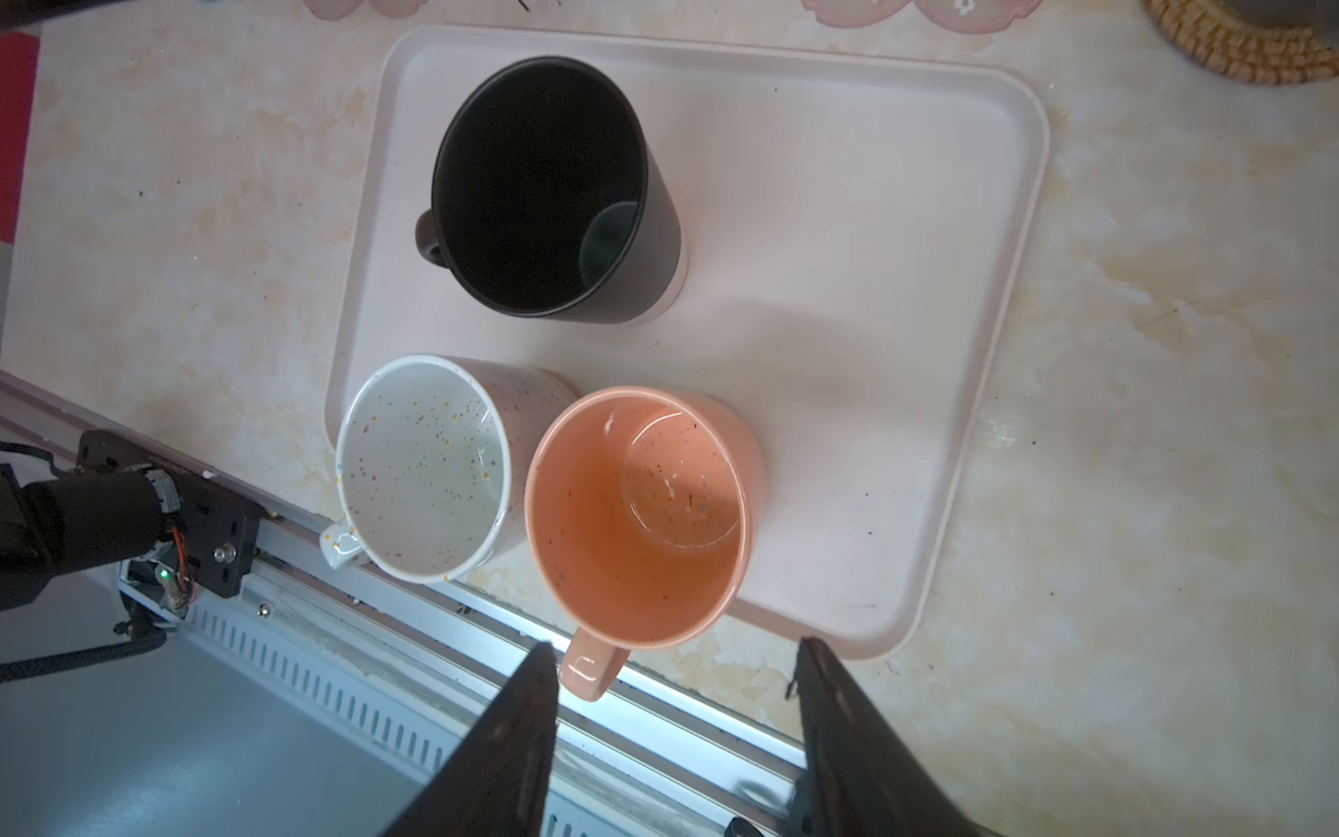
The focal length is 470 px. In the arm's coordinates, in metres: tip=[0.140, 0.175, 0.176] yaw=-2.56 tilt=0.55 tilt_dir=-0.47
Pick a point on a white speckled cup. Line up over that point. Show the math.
White speckled cup: at (443, 425)
Going straight down, the gripper lands at: (730, 555)
Error right in the picture ≈ -0.170 m
Error up in the picture ≈ 0.039 m
Picture right, in the arm's axes = (cos(yaw), sin(yaw)) = (cos(-2.56), sin(-2.56)) = (-0.836, -0.549)
Picture up, in the arm's axes = (-sin(yaw), cos(yaw)) = (0.549, -0.836)
Move = error right × picture right + error up × picture up = -0.170 × (-0.836, -0.549) + 0.039 × (0.549, -0.836) = (0.164, 0.061) m
Target = tip + move = (0.140, 0.175) + (0.164, 0.061) = (0.304, 0.236) m
Length of the move = √(0.164² + 0.061²) = 0.175 m
Lined up to begin with (within 0.02 m)? 0.175 ≥ 0.02, so no
